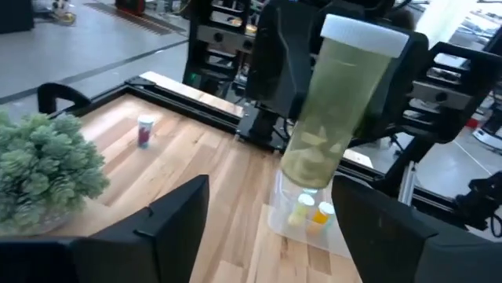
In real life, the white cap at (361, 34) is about 1.0in long.
